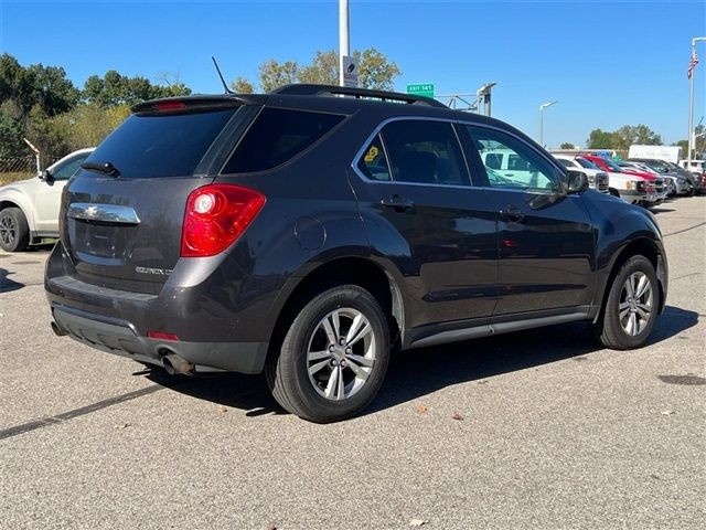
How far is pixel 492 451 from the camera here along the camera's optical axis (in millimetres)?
3932

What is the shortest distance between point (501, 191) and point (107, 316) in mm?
2760

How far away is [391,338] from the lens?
463 centimetres

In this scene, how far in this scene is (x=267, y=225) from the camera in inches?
152

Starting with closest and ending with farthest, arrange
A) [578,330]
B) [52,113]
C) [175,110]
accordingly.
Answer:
[175,110], [578,330], [52,113]

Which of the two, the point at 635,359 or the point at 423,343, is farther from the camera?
the point at 635,359

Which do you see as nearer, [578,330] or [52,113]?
[578,330]

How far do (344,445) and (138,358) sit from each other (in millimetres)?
1254

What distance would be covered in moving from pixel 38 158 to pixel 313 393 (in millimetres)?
18264

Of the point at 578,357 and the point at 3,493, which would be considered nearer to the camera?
the point at 3,493

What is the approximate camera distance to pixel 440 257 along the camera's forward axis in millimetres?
4621

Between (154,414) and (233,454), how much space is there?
32.5 inches

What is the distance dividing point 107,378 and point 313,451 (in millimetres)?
1975

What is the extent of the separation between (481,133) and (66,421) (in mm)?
3348

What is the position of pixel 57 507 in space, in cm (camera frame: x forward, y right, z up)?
(322, -131, -108)

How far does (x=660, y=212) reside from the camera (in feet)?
80.4

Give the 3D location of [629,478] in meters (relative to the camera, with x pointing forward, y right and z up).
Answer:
(3.62, 1.38, -1.07)

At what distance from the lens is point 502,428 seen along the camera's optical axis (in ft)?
14.0

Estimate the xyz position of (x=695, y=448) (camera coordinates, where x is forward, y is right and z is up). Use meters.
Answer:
(4.02, 1.90, -1.02)

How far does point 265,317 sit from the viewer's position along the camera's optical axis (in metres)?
3.89

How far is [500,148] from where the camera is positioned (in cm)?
542

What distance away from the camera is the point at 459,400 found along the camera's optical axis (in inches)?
188

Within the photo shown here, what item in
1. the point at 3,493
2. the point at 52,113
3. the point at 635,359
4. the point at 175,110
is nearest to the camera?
the point at 3,493
